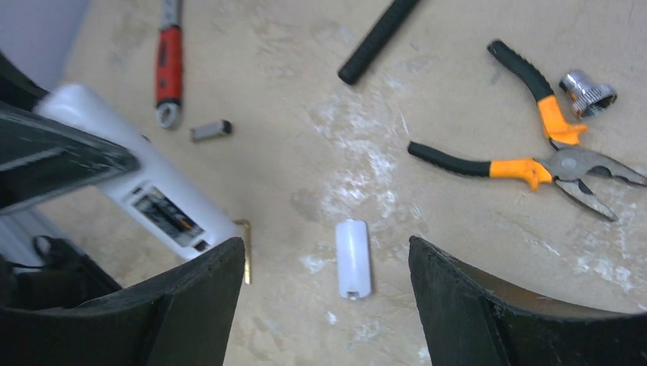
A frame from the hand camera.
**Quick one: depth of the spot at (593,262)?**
20.4 cm

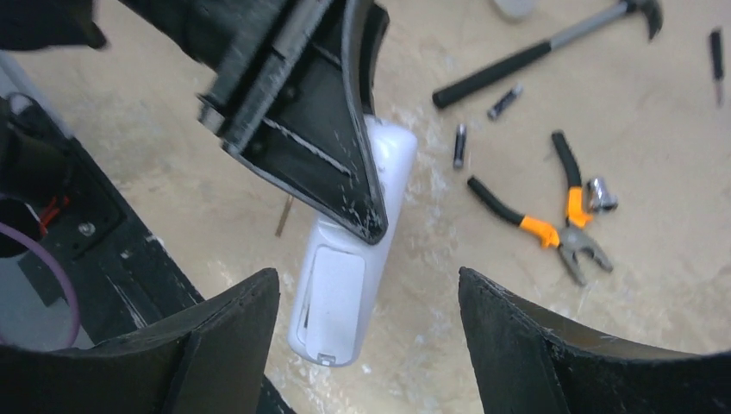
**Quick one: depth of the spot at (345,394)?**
32.8 cm

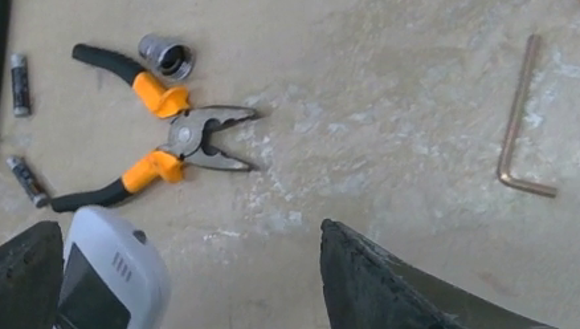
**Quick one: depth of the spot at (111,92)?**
33.5 cm

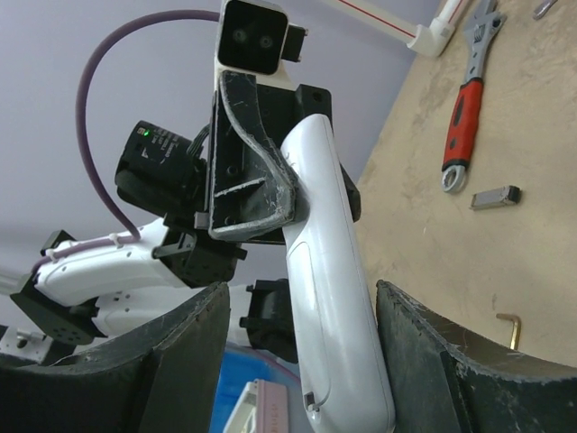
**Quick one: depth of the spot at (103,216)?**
73.1 cm

